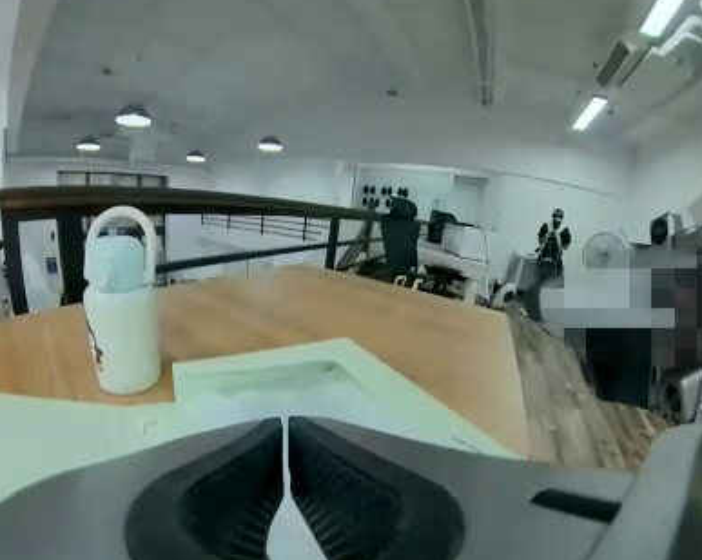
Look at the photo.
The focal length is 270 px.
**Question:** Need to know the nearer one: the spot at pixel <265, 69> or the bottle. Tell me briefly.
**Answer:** The bottle, it seems.

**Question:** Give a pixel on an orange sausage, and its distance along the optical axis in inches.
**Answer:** I'd need a view that shows the orange sausage, and this one doesn't.

